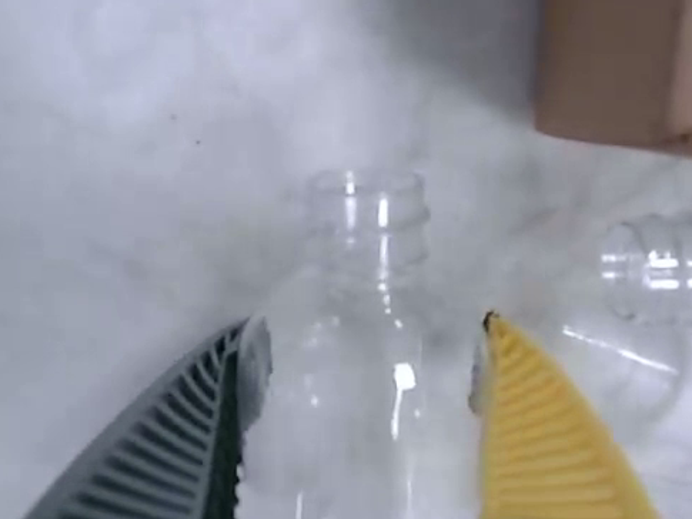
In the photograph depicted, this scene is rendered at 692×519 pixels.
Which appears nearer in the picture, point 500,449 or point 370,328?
point 500,449

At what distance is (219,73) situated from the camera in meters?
0.122

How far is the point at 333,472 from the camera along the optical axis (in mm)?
135

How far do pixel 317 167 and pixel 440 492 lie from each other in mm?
75

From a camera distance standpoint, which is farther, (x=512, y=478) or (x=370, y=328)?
(x=370, y=328)

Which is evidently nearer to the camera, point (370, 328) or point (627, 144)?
point (627, 144)

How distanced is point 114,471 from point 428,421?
0.069 m

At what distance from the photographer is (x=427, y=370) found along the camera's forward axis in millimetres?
132

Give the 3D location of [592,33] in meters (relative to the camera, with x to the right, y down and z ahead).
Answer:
(0.038, -0.035, 0.098)

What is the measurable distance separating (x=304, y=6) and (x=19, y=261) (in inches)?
2.94

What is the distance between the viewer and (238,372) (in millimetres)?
109

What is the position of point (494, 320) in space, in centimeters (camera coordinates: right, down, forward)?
(2.8, 1.1, 12.2)

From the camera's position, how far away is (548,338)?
0.137 meters

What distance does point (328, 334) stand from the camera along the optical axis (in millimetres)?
128

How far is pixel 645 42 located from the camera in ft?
0.270

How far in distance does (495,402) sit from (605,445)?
0.053ft

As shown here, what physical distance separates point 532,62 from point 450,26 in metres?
0.018

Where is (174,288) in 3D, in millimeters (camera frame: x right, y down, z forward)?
(-35, 6, 130)

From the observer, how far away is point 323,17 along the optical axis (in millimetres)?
121

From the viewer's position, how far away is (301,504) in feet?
0.454
